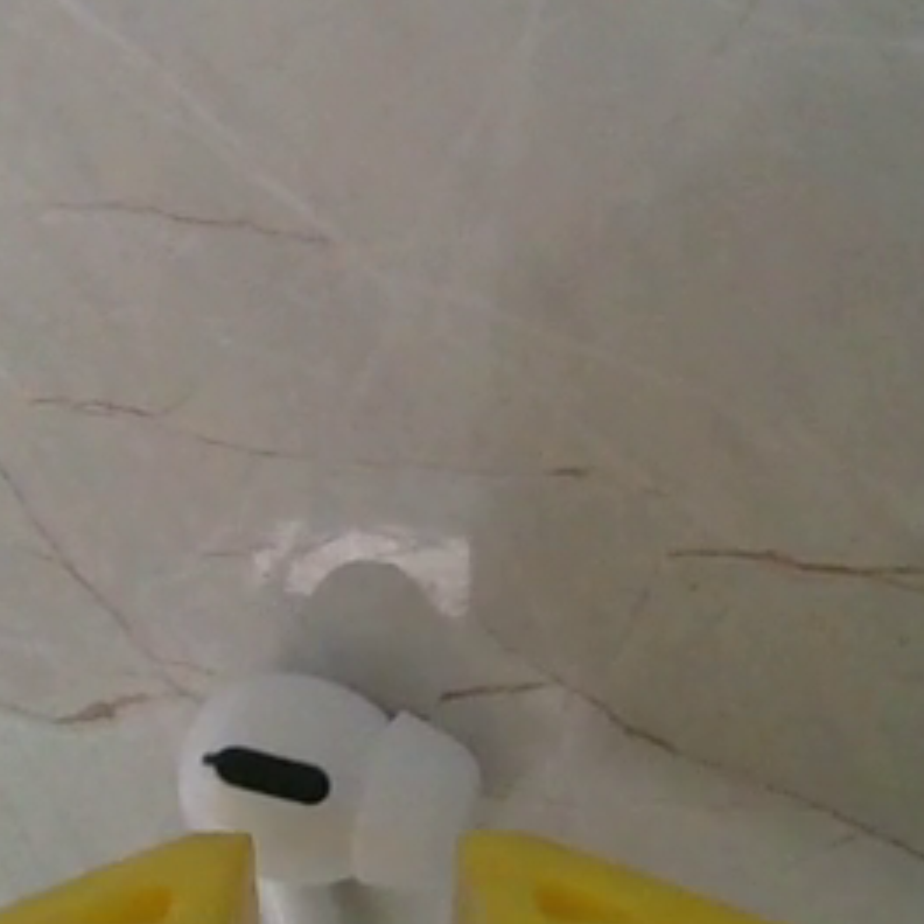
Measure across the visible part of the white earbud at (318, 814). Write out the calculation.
True size ≈ 2.0 cm
Endpoints: (204, 708), (396, 887)
Size in the image = √((396 − 204)² + (887 − 708)²) = 262 px
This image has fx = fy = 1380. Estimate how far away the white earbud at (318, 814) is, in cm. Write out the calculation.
Distance from the camera = focal length × true size / size in the image = 1380 × 2.0 / 262 = 10.5 cm
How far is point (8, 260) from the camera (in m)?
0.110
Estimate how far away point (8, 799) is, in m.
0.138
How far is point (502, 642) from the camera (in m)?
0.102
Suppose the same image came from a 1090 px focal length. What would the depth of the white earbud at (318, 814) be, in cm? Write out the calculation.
Distance from the camera = focal length × true size / size in the image = 1090 × 2.0 / 262 = 8.3 cm
